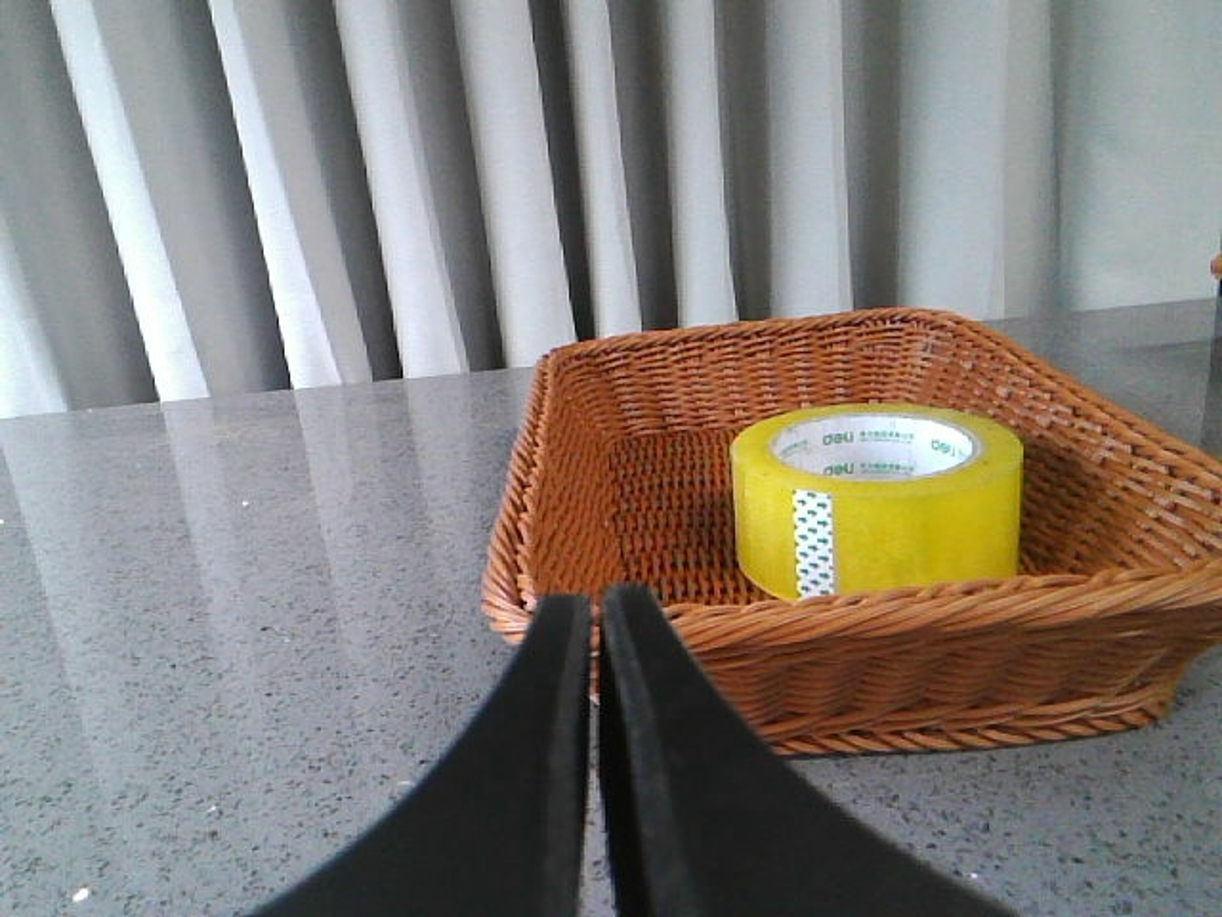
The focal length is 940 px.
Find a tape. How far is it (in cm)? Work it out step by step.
Pixel: (860, 497)
Edge pixels: (736, 506), (1020, 490)
Size in the image = √((1020 - 736)² + (506 - 490)²) = 284 px
True size ≈ 10.2 cm
Distance = focal length × true size / size in the image = 940 × 10.2 / 284 = 33.8 cm
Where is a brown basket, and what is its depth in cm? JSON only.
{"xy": [1079, 644], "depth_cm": 26.0}
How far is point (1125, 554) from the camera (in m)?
0.33
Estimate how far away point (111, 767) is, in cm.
31.9
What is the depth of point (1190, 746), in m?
0.28
